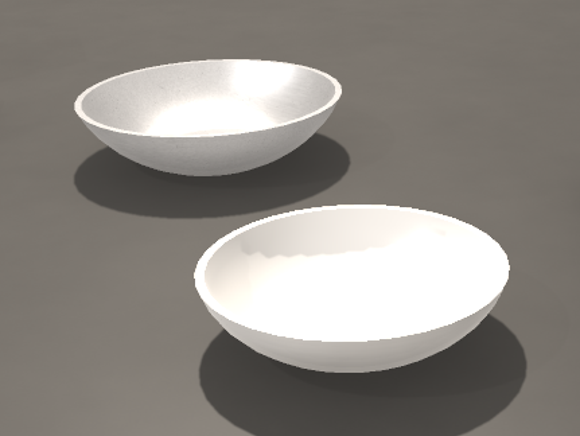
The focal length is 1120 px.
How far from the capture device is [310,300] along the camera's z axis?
38.4cm

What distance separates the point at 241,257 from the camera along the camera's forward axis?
1.262 feet

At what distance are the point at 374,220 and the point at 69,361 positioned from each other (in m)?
0.12

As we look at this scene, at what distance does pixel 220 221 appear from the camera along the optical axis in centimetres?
46.2

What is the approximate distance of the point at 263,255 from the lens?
0.39m

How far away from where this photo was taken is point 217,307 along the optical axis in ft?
1.10

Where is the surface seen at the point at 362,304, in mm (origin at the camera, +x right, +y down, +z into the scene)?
(25, 29, 379)

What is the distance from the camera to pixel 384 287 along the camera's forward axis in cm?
38.9

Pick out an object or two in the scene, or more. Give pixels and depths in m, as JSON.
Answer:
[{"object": "bowl", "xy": [209, 111], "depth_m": 0.571}]

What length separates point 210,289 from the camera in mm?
357

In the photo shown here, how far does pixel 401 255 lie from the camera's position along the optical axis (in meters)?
0.40

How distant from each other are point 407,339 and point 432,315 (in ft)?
0.18

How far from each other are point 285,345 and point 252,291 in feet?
0.20

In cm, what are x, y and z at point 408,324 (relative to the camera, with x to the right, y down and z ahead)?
(3.9, 3.5, 36.4)
